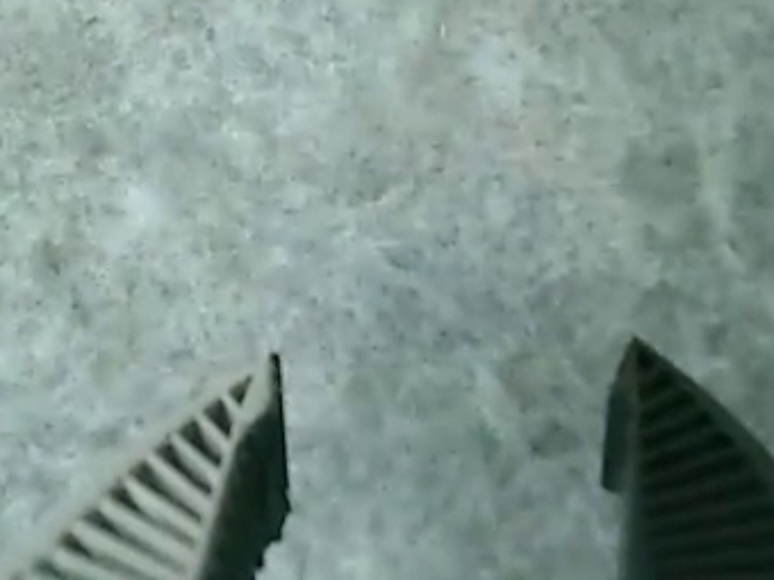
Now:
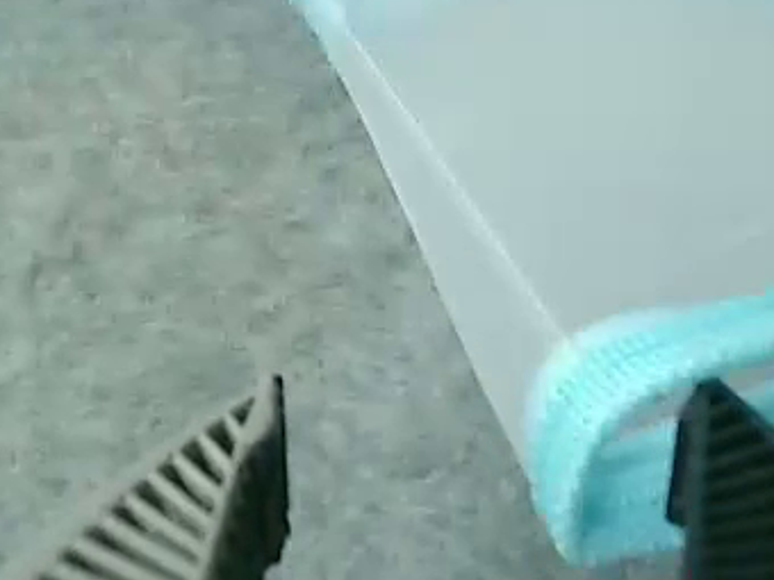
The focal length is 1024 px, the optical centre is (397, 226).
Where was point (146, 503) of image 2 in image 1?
on the gripper
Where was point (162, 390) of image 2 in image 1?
out of view
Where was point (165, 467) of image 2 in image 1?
on the gripper
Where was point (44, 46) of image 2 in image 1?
out of view
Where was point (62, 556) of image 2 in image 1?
on the gripper
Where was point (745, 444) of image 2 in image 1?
on the gripper
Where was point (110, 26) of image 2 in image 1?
out of view
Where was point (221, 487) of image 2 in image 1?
on the gripper
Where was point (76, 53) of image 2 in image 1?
out of view
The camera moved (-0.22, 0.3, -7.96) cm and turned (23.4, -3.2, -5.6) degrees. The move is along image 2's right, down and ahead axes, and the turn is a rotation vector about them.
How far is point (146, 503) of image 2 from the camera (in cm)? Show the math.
Match in image 1: it moves with the camera, so can't triangulate
Estimated depth ≈ 10.1 cm
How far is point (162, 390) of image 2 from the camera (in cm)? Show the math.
Match in image 1: out of view, so can't triangulate
Estimated depth ≈ 25.5 cm
